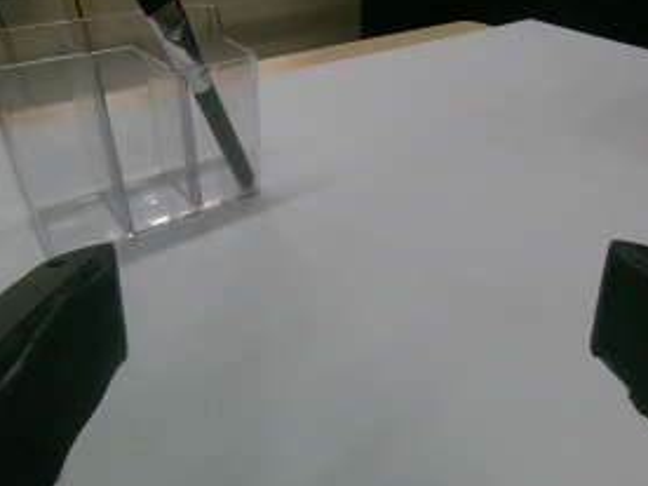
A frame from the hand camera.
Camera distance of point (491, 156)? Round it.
37 cm.
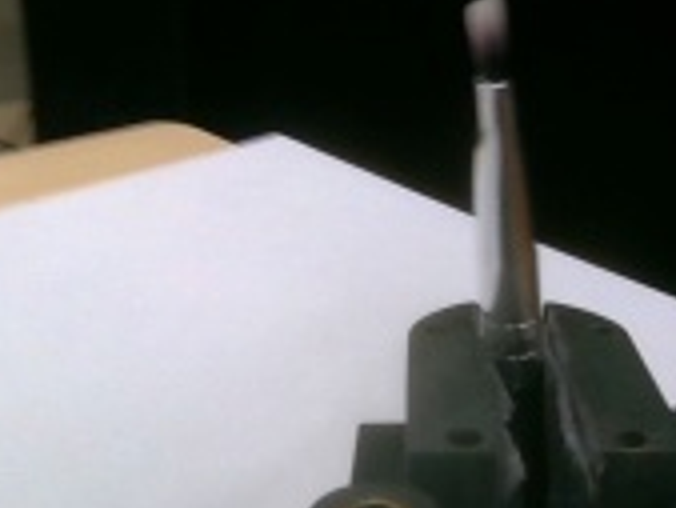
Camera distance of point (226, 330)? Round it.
40 cm.
